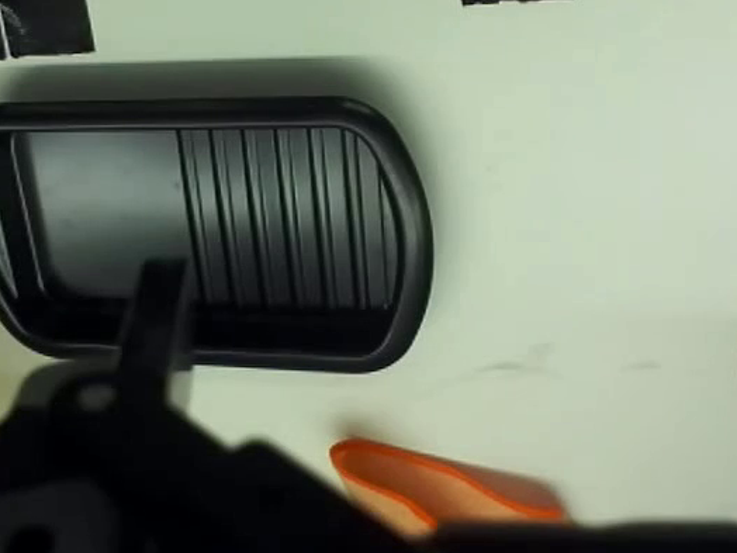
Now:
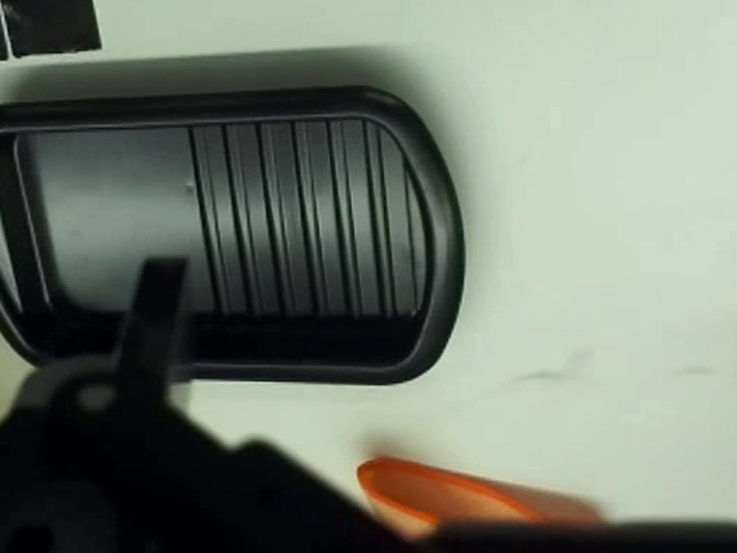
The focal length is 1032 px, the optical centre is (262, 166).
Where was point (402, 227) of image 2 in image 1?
[376, 228]
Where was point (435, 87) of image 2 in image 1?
[409, 98]
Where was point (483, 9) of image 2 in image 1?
[456, 25]
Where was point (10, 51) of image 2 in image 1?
[8, 51]
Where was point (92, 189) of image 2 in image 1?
[84, 184]
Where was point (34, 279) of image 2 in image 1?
[29, 266]
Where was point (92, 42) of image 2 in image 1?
[86, 45]
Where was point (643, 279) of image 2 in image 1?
[602, 280]
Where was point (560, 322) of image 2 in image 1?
[524, 318]
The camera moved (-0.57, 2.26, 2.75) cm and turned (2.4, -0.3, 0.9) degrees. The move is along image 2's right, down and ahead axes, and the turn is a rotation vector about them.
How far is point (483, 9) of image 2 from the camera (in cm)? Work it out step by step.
Same point in image 1: (456, 25)
Lens distortion: small
With the camera's turn undone = (456, 25) rotated by (-2.4, 0.3, -0.9) degrees = (459, 66)
Disparity in y = 66 - 9 = 57 px
Pixels from centre = 66 - 166 = -100 px
Depth = (focal length * move down - pixels from centre * move ahead) / disparity = (1032 * 2.26 - (-100) * 2.75) / 57 = (2332.32 - (-275)) / 57 = 2607.32 / 57 = 45.7 cm
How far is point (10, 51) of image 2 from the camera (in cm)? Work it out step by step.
Same point in image 1: (8, 51)
Lens distortion: small
With the camera's turn undone = (8, 51) rotated by (-2.4, 0.3, -0.9) degrees = (13, 99)
Disparity in y = 99 - 51 = 48 px
Pixels from centre = 99 - 166 = -67 px
Depth = (focal length * move down - pixels from centre * move ahead) / disparity = (1032 * 2.26 - (-67) * 2.75) / 48 = (2332.32 - (-184.25)) / 48 = 2516.57 / 48 = 52.4 cm
